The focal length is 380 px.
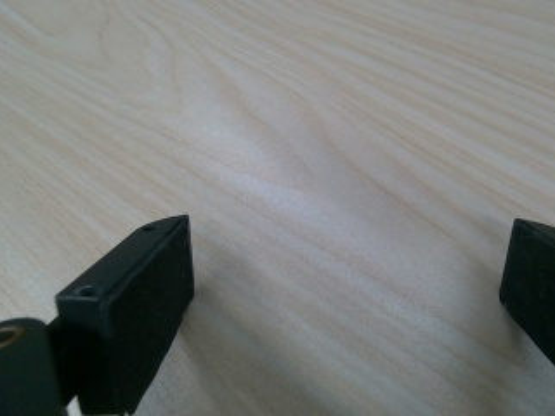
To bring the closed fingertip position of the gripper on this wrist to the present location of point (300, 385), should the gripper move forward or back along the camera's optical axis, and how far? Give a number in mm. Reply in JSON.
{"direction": "back", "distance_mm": 20}

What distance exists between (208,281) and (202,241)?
0.013 m

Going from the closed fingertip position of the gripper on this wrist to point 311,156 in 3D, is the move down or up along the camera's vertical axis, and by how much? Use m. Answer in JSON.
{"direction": "up", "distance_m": 0.023}

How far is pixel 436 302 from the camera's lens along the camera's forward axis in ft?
0.320

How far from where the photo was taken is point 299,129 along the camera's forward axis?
129 millimetres

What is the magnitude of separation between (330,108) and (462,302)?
0.077 m

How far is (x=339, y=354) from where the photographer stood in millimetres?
94

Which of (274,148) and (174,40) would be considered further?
(174,40)

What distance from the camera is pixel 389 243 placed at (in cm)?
10.7

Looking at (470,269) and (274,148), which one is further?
(274,148)

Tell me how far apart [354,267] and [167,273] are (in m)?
0.052

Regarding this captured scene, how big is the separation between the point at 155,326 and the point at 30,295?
0.188 ft

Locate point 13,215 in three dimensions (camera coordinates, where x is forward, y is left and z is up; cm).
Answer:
(12.1, 8.0, -0.2)

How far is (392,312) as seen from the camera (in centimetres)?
9.8

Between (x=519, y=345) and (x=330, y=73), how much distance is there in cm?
10.8

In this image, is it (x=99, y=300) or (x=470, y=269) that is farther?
(x=470, y=269)

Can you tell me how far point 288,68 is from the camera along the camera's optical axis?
0.143 meters

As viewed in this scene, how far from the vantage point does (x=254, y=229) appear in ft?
0.369

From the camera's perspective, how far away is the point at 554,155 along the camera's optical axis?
0.382ft

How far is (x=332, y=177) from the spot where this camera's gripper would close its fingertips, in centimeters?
1.8

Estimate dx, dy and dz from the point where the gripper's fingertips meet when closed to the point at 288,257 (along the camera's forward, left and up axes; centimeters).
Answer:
(-0.4, 1.5, -0.8)

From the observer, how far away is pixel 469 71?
136mm

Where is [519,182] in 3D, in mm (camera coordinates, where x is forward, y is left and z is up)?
(113, -76, 8)

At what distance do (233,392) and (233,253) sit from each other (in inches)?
1.42

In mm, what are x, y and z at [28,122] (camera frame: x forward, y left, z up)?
(139, 86, 30)

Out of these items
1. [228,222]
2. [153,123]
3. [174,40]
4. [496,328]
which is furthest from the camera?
[174,40]

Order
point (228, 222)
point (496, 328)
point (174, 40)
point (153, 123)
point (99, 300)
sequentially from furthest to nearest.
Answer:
1. point (174, 40)
2. point (153, 123)
3. point (228, 222)
4. point (496, 328)
5. point (99, 300)
